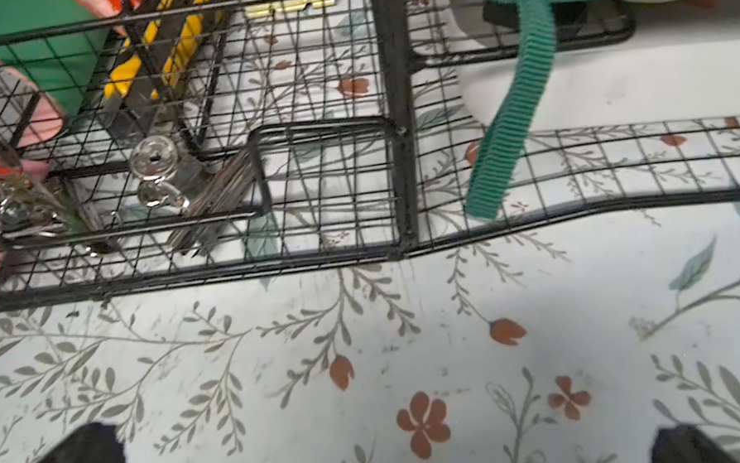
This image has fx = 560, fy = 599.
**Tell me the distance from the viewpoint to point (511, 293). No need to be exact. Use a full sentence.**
From the lens, point (511, 293) is about 8 inches away.

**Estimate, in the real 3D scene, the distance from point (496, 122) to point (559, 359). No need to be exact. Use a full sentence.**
Taking depth into account, point (496, 122) and point (559, 359) are 3 inches apart.

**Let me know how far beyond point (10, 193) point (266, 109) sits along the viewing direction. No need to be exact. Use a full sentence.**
Taking point (10, 193) as the reference, point (266, 109) is farther away by 2 inches.

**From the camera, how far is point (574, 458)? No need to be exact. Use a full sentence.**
The range from the camera to point (574, 458) is 7 inches.

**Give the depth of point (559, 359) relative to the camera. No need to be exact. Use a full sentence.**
In camera coordinates, point (559, 359) has a depth of 8 inches.

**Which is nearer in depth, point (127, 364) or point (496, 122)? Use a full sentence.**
When point (127, 364) and point (496, 122) are compared by distance to the camera, the closer is point (496, 122).

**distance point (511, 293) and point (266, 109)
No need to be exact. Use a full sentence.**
The Euclidean distance from point (511, 293) to point (266, 109) measures 6 inches.

